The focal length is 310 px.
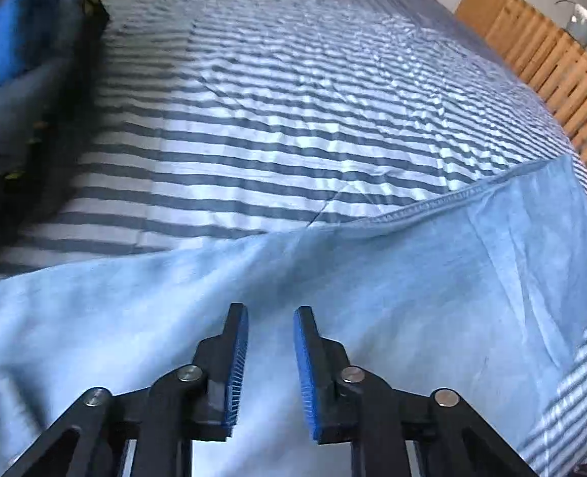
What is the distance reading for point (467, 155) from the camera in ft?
1.110

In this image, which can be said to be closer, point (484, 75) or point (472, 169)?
point (472, 169)

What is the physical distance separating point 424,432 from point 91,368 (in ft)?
0.516

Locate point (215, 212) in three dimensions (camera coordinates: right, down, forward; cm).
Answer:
(-5.4, -1.8, 21.6)

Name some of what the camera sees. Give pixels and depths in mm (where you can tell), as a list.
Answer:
- wooden slatted rail (573,88)
- light blue pants (217,306): 166 mm
- bedsheet (294,88): 324 mm

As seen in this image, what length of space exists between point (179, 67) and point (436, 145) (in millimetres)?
309

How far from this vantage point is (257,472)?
13.7cm

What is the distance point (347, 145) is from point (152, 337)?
0.763 feet

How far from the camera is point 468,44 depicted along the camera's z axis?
709 millimetres

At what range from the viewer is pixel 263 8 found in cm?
44.7

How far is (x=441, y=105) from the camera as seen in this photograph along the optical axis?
40.1 cm

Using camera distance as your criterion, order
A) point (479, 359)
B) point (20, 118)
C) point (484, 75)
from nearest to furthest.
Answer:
point (20, 118) < point (479, 359) < point (484, 75)

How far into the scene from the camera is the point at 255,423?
149 millimetres

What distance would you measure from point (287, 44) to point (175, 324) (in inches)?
15.68

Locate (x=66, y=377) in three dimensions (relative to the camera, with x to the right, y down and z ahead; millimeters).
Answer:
(-121, 77, 126)

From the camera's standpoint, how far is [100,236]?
0.613ft

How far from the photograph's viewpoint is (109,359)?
0.139 m

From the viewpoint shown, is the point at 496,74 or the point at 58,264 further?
the point at 496,74
